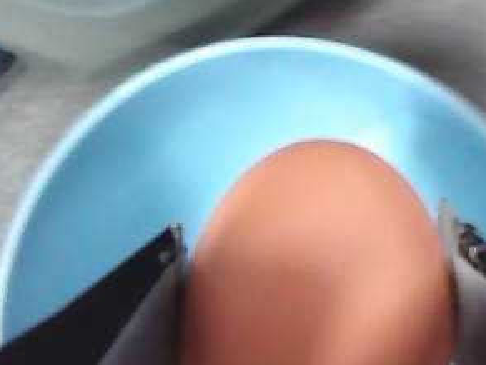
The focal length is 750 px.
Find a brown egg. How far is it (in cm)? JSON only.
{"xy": [317, 317], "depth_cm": 10.0}
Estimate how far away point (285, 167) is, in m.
0.12
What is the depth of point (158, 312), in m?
0.11
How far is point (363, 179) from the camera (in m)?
0.12
